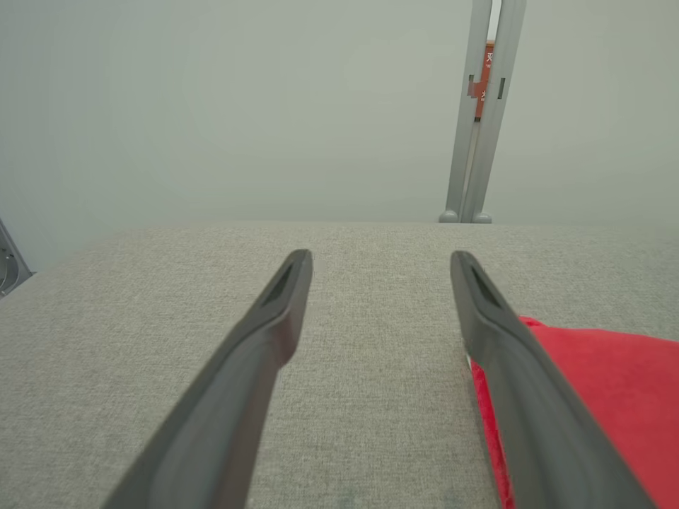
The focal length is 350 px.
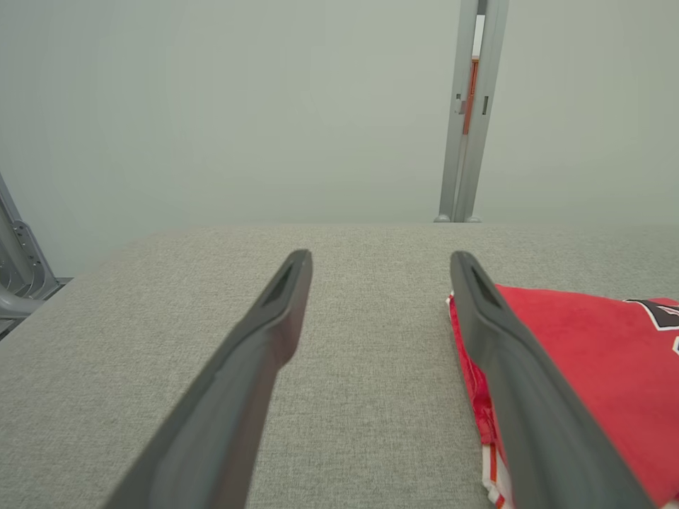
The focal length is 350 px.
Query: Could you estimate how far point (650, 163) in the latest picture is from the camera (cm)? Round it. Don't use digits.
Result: Sixty-six centimetres
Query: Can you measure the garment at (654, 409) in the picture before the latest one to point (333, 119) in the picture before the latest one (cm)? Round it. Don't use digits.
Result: Sixty centimetres
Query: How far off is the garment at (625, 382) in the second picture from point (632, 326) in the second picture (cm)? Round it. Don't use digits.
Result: Six centimetres
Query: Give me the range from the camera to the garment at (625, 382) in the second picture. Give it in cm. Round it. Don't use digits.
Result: Nineteen centimetres
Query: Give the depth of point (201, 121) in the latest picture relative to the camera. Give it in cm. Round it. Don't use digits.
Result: Seventy-one centimetres
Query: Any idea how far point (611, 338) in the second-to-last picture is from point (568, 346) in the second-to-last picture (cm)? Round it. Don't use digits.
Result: Three centimetres
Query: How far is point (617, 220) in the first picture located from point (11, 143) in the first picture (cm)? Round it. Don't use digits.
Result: One hundred twenty-five centimetres
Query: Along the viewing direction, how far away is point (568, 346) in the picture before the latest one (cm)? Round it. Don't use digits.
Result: Seventeen centimetres
